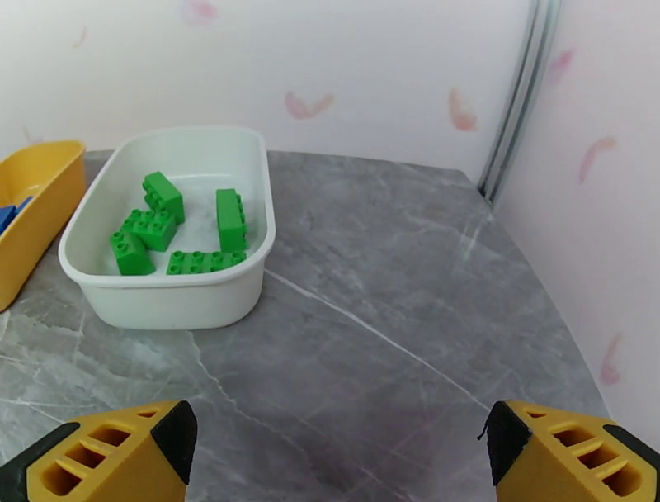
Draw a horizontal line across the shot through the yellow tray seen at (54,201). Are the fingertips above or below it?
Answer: below
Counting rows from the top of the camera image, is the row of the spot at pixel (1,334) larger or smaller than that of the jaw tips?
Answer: smaller
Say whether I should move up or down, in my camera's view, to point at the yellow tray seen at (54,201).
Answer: up
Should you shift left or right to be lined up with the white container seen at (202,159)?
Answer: left
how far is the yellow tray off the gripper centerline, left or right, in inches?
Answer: left 11.2 inches
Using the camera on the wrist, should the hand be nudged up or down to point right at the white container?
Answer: up
